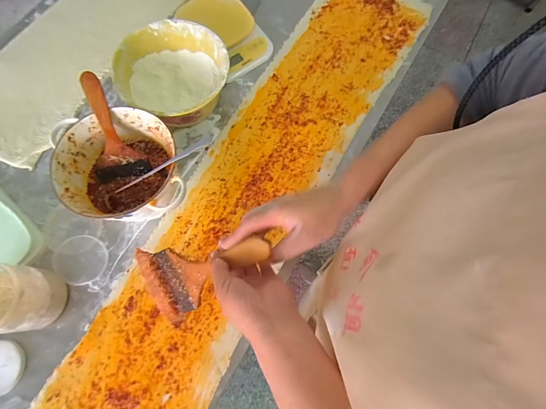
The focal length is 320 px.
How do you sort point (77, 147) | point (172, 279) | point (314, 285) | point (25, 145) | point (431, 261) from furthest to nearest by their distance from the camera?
1. point (25, 145)
2. point (77, 147)
3. point (314, 285)
4. point (172, 279)
5. point (431, 261)

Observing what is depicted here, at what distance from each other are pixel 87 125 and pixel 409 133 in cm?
50.6

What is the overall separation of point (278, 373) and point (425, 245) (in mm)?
183

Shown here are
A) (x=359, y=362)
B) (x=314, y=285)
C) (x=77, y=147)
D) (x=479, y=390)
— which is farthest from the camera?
(x=77, y=147)

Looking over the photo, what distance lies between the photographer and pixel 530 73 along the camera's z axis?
11.11 inches

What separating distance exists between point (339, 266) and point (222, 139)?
38.2 centimetres

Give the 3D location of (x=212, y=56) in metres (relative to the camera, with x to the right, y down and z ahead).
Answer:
(-0.119, -0.290, 0.623)

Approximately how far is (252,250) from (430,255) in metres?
0.201

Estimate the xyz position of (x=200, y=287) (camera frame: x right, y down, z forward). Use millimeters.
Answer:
(-97, 111, 420)

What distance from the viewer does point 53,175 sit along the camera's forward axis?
506 millimetres

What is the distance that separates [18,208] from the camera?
1.900 feet

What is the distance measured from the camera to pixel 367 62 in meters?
0.697

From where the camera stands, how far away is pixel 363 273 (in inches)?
10.33

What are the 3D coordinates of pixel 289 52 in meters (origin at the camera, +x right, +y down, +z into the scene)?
(0.036, -0.329, 0.696)

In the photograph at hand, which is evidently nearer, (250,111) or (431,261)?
(431,261)

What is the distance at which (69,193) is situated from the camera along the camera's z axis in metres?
0.511

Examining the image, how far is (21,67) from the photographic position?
0.673m

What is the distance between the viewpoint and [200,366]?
1.643 ft

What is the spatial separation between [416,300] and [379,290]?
0.035 metres

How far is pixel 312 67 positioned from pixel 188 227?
1.382 feet

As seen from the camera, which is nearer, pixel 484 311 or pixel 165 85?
pixel 484 311

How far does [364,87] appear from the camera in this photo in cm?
67.3

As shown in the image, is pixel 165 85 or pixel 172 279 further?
pixel 165 85
